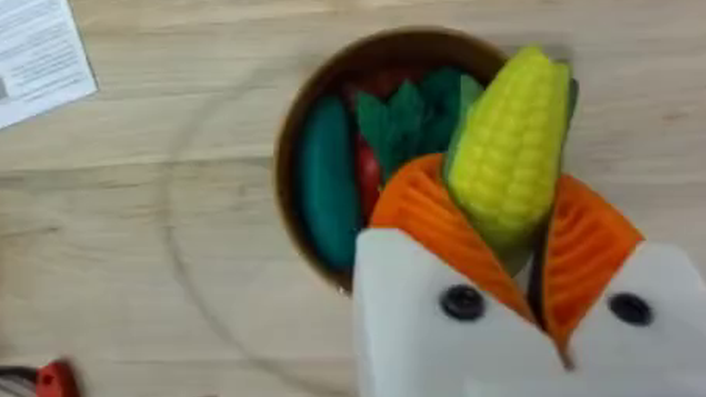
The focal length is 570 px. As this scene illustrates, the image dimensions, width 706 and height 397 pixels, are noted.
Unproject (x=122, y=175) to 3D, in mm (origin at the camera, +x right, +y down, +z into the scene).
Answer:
(-167, -16, 408)

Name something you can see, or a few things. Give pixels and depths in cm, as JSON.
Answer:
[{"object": "corn", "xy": [513, 139], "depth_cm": 16.8}, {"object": "bucket", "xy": [286, 180], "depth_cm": 30.1}]

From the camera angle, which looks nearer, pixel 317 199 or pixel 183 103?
pixel 317 199

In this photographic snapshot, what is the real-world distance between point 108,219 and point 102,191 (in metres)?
0.021

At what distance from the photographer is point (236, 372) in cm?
38.9

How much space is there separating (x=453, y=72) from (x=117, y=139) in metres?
0.249

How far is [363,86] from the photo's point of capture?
0.324 m

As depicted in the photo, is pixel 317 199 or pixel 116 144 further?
pixel 116 144

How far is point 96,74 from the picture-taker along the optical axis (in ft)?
1.358

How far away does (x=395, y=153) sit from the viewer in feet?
0.998

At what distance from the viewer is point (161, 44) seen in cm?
40.6

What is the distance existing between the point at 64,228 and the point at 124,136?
3.13 inches

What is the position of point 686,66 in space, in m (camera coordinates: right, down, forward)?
(0.212, -0.084, 0.362)

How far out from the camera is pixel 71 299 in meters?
0.406

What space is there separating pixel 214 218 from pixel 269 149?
6.1cm

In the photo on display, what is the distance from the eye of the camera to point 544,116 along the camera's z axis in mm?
167

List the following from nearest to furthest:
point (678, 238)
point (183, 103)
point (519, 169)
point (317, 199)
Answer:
point (519, 169), point (317, 199), point (678, 238), point (183, 103)

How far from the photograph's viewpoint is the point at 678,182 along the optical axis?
0.360 m
